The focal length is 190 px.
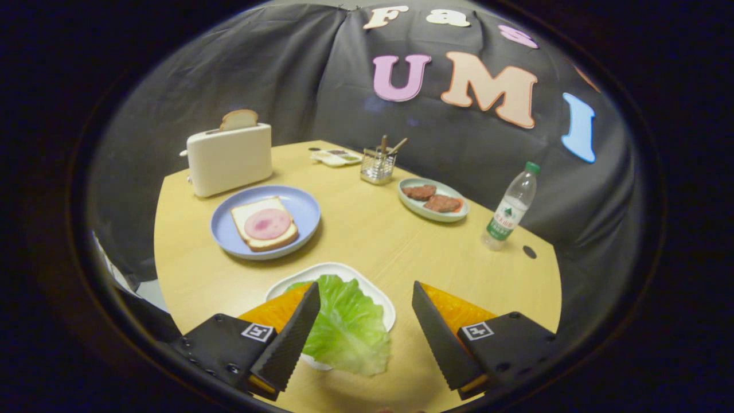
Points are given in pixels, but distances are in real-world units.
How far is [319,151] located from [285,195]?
386mm

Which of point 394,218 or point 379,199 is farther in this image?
point 379,199

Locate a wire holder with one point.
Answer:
(377, 166)

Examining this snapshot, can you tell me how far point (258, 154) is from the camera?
0.38 meters

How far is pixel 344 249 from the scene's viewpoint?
12.47 inches

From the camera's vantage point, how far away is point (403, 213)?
17.08 inches

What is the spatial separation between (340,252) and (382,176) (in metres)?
0.31

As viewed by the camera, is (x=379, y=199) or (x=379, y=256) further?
(x=379, y=199)

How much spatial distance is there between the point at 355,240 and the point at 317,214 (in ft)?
0.29

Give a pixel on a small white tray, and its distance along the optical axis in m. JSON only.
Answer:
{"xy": [378, 298], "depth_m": 0.235}

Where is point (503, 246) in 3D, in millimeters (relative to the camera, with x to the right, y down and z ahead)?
(313, 90, 362)

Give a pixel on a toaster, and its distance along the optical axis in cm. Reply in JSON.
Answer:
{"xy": [229, 159], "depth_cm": 32.1}

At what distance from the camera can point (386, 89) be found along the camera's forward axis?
0.65m

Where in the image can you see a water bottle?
(511, 207)

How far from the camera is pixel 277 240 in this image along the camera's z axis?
265 mm

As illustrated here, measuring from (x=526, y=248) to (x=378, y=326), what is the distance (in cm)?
43.3

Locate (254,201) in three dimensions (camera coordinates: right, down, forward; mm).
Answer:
(-252, -30, 346)

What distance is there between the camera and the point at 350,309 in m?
0.20

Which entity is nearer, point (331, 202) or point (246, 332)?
point (246, 332)

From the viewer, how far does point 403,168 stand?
78.2cm

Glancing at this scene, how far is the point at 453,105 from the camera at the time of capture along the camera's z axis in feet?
1.74

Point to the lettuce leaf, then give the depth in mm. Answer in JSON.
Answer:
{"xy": [344, 327], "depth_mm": 179}

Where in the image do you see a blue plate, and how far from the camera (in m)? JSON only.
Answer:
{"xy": [304, 209], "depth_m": 0.359}
